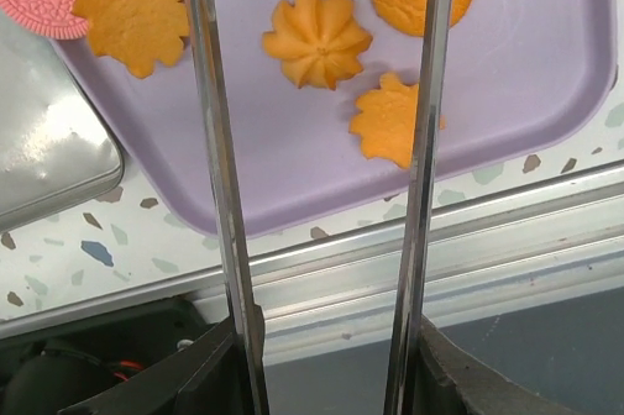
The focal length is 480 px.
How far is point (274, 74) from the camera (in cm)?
21.5
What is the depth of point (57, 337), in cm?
30.4
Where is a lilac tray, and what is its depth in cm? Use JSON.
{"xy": [530, 51], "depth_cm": 21.2}
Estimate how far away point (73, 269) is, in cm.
28.6
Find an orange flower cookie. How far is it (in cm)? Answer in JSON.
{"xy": [316, 38], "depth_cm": 19.6}
